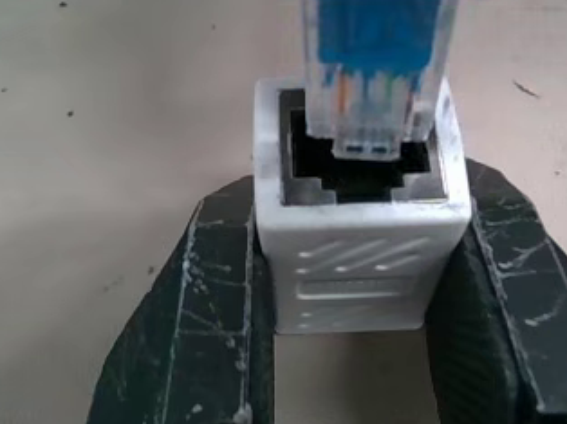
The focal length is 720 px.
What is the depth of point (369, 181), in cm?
7.5
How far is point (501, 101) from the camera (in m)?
0.105
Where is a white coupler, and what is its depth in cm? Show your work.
Pixel: (358, 239)
Endpoints: (253, 206), (470, 206)
Apparent size = 470 - 253 = 217 px
Actual size: about 2.2 cm
Distance from the camera = focal length * actual size / apparent size = 720 * 2.2 / 217 = 7.3 cm
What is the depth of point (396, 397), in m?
0.087
